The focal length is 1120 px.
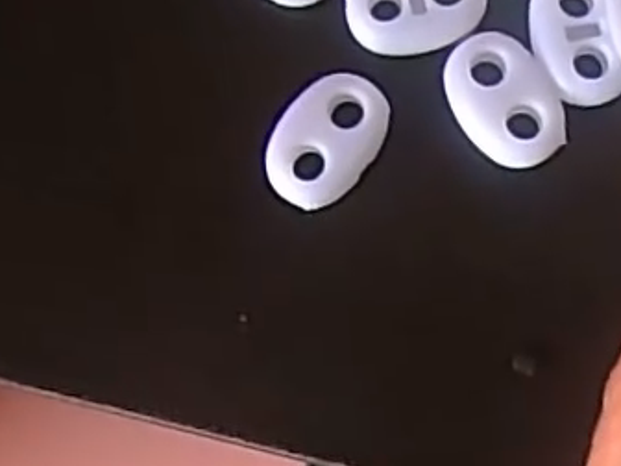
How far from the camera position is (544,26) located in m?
0.176

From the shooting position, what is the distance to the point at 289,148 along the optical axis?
7.03 inches

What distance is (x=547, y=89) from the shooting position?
17.4 centimetres

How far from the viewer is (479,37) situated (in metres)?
0.177

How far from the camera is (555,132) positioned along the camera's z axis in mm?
175

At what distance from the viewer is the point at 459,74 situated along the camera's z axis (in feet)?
0.580

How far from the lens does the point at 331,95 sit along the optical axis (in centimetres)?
17.7
